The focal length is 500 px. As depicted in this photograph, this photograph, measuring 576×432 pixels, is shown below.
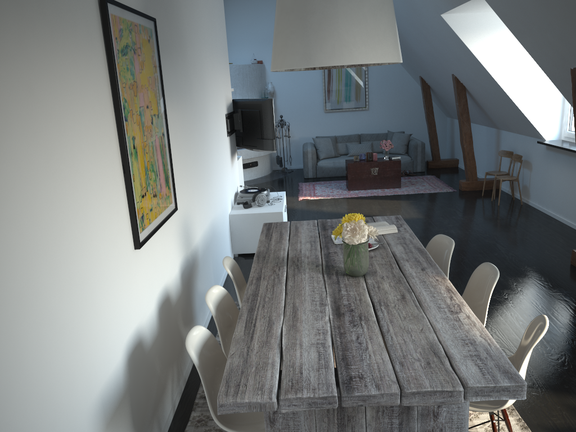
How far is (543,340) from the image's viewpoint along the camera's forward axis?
3.56 metres

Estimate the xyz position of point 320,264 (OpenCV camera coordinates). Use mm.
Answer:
(202, 301, 3118)

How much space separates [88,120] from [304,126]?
9265 millimetres

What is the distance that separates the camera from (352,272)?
9.35 feet

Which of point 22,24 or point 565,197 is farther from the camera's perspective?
point 565,197

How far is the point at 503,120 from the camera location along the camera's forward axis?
7.48m

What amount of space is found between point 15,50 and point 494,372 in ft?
6.55

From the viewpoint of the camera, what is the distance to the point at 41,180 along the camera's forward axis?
1659 mm

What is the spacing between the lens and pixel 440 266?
3.43 meters

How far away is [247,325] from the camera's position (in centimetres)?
238

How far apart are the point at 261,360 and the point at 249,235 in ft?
11.9

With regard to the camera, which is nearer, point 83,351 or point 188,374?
point 83,351

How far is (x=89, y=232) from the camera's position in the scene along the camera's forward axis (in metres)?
2.00

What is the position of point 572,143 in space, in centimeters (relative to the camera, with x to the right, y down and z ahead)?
(353, -90, 618)

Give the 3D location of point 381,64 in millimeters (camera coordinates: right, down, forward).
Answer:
(532, -866, 2849)

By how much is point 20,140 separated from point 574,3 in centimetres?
379

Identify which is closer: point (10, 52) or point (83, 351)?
point (10, 52)

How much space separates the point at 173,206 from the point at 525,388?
222 centimetres

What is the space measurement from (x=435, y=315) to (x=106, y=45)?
1966 millimetres

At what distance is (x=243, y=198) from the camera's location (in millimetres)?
5995

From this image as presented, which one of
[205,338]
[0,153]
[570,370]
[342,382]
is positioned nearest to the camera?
[0,153]

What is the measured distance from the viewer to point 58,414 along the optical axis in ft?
5.54

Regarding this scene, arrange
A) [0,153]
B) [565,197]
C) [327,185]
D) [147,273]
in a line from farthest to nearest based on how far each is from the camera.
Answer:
[327,185]
[565,197]
[147,273]
[0,153]
